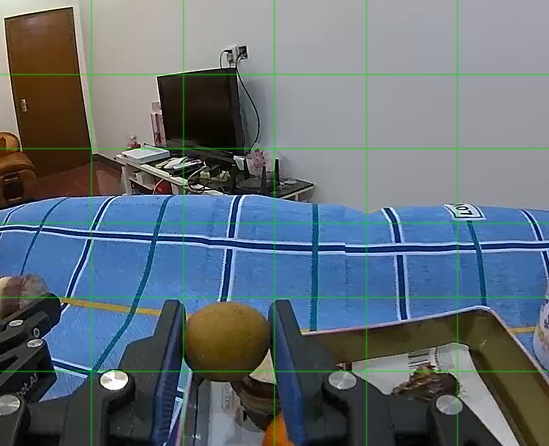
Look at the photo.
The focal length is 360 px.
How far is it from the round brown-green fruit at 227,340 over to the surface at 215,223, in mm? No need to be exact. 250
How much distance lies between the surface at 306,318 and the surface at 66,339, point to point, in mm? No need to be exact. 203
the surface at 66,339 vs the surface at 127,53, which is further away surface at 127,53
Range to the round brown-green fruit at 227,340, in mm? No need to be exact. 102
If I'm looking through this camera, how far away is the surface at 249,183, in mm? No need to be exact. 1565
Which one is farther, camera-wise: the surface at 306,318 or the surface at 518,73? surface at 518,73
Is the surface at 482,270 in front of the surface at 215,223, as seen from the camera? yep
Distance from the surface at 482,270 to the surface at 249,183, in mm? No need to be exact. 1332
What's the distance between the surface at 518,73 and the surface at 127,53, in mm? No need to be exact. 2896
